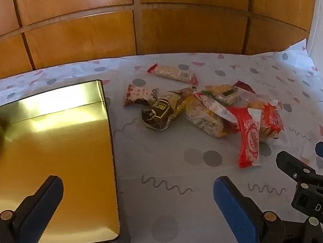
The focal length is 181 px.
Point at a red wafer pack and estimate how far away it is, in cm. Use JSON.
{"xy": [249, 139], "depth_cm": 22.9}
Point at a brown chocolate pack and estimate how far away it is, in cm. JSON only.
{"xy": [158, 111], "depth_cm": 29.2}
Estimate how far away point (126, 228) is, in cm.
18.2
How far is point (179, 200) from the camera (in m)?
0.207
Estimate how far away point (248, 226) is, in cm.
6.0
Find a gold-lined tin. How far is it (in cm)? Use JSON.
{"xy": [42, 153], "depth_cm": 27.4}
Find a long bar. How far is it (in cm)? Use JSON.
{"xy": [173, 73], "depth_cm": 40.5}
